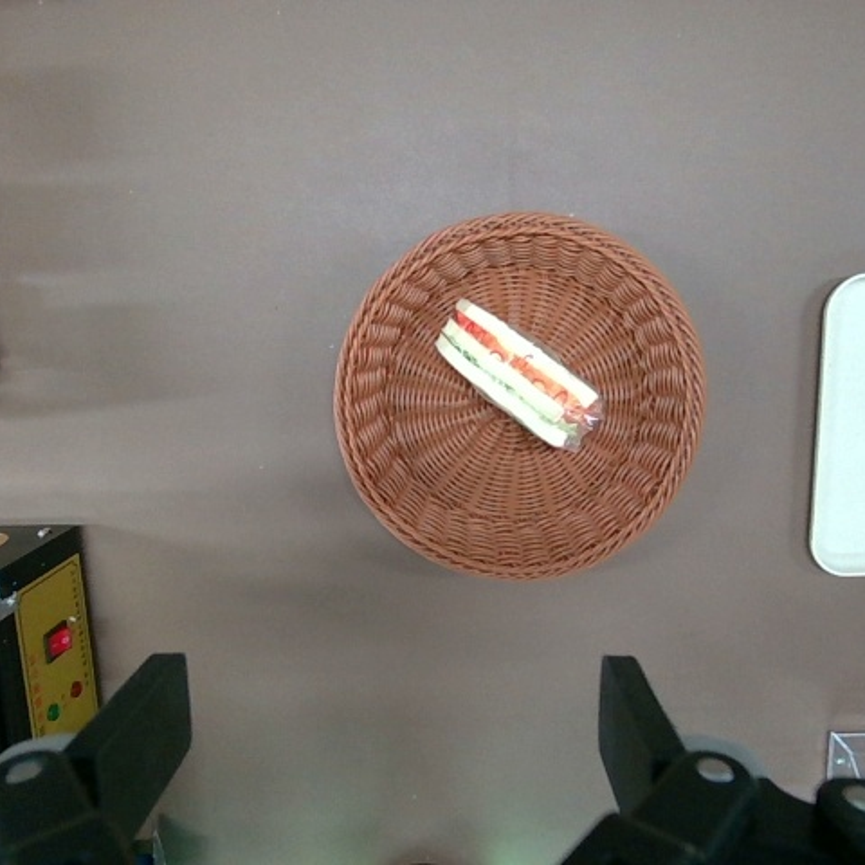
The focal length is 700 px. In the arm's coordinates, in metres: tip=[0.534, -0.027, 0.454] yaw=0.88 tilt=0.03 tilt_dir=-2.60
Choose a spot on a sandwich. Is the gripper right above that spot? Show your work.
Sandwich: pixel (521, 373)
Going straight down, the gripper lands at: (448, 421)
Offset right in the picture ≈ 0.056 m
Offset up in the picture ≈ 0.047 m
Picture right, in the arm's axes = (cos(yaw), sin(yaw)) = (cos(0.88), sin(0.88)) = (0.637, 0.771)
Picture up, in the arm's axes = (-sin(yaw), cos(yaw)) = (-0.771, 0.637)
Move = offset right · picture right + offset up · picture up = 0.056 · (0.637, 0.771) + 0.047 · (-0.771, 0.637) = (-0.001, 0.073) m
Goal = tip + move = (0.534, -0.027) + (-0.001, 0.073) = (0.533, 0.046) m
Distance to move = √((-0.001)² + 0.073²) = 0.073 m
Lined up (within 0.02 m)? 0.073 ≥ 0.02, so no
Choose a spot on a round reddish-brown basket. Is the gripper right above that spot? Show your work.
Round reddish-brown basket: pixel (413, 487)
Going straight down, the gripper lands at: (448, 421)
Offset right in the picture ≈ -0.030 m
Offset up in the picture ≈ -0.056 m
Picture right, in the arm's axes = (cos(yaw), sin(yaw)) = (cos(0.88), sin(0.88)) = (0.637, 0.771)
Picture up, in the arm's axes = (-sin(yaw), cos(yaw)) = (-0.771, 0.637)
Move = offset right · picture right + offset up · picture up = -0.030 · (0.637, 0.771) + (-0.056) · (-0.771, 0.637) = (0.024, -0.059) m
Goal = tip + move = (0.534, -0.027) + (0.024, -0.059) = (0.558, -0.086) m
Distance to move = √(0.024² + (-0.059)²) = 0.064 m
Lined up (within 0.02 m)? 0.064 ≥ 0.02, so no
